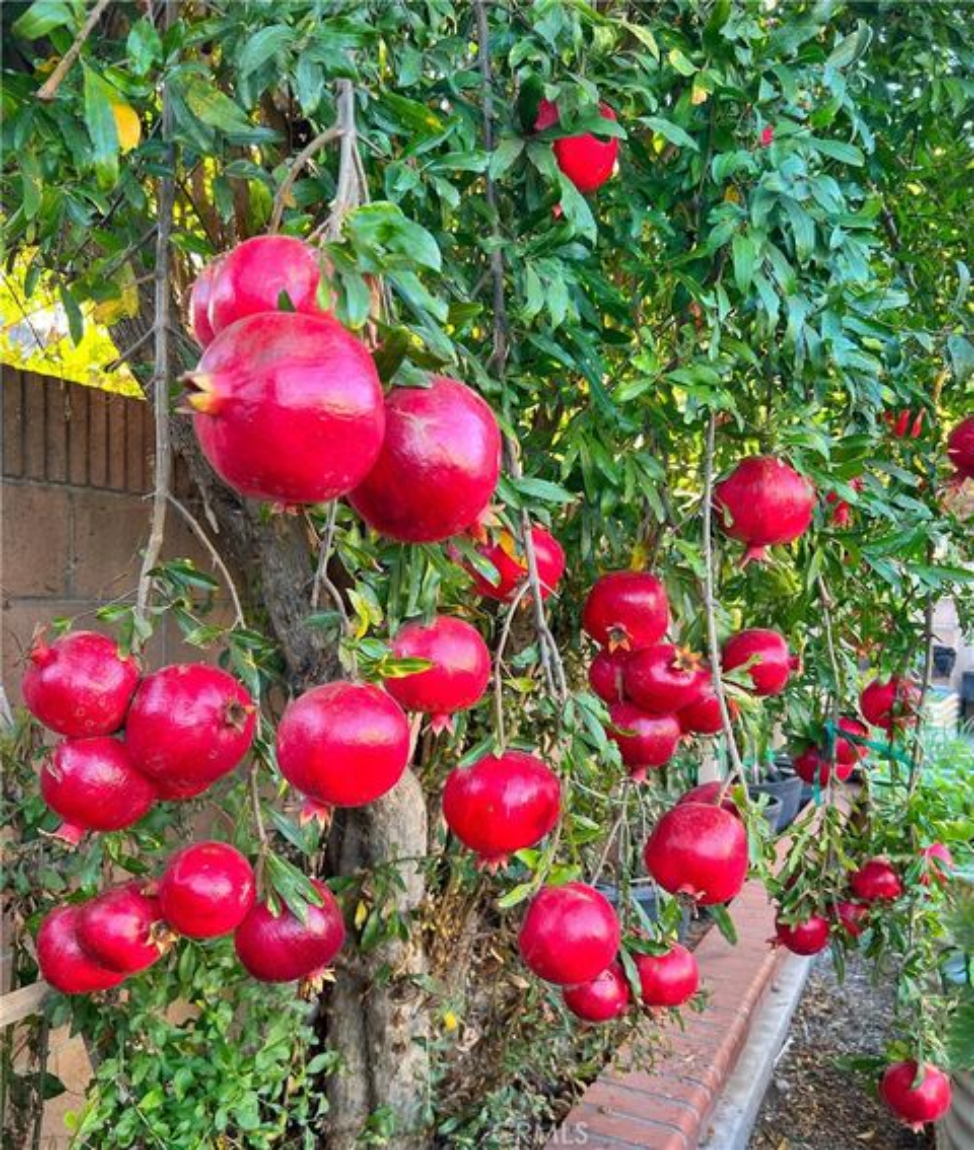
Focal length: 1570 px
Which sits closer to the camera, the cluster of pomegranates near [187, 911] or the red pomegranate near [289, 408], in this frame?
the red pomegranate
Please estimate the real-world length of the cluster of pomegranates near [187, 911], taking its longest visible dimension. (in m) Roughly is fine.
about 0.21 m
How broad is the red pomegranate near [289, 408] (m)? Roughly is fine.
about 0.10 m
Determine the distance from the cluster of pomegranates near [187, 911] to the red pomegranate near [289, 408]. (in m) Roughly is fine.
about 0.45 m
